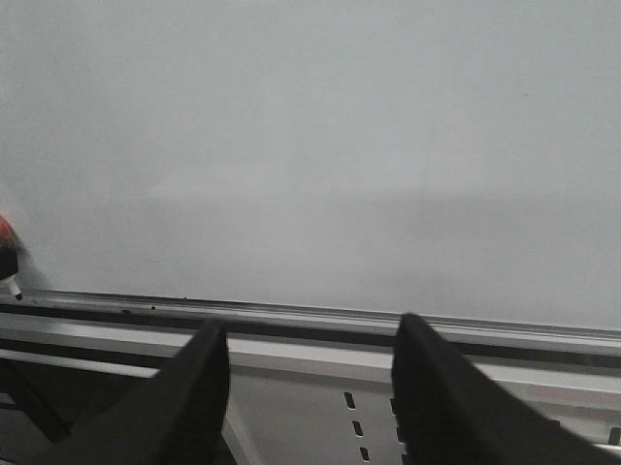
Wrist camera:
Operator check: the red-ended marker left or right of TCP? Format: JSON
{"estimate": "left"}
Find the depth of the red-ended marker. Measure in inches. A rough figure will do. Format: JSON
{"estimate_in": 16}
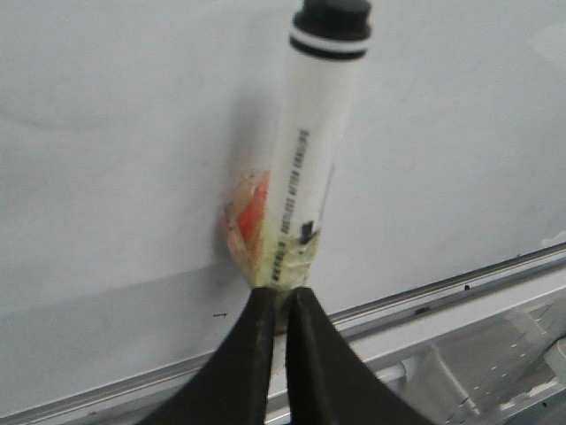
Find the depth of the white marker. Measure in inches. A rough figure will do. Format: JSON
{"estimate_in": 3}
